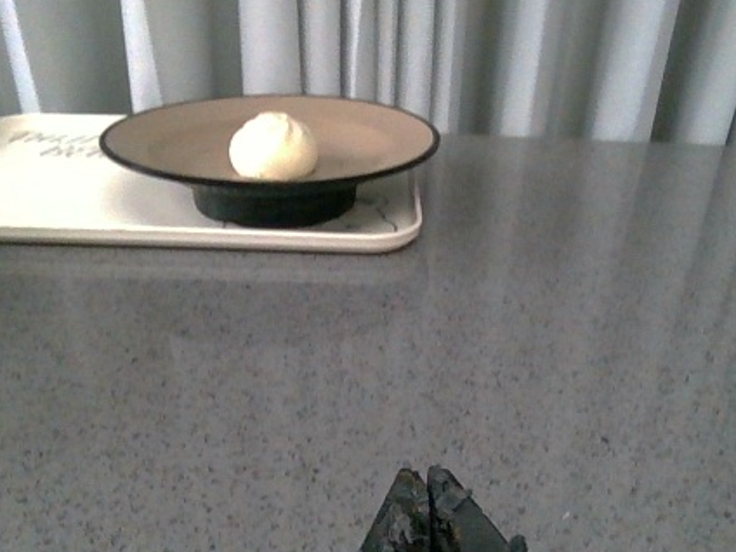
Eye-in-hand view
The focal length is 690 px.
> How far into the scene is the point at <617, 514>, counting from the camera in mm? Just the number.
235
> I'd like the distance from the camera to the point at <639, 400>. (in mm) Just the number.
299
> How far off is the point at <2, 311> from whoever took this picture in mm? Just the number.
350
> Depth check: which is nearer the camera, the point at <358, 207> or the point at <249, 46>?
point at <358, 207>
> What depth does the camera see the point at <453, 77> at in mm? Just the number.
671
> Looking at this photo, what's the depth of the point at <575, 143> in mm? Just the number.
699
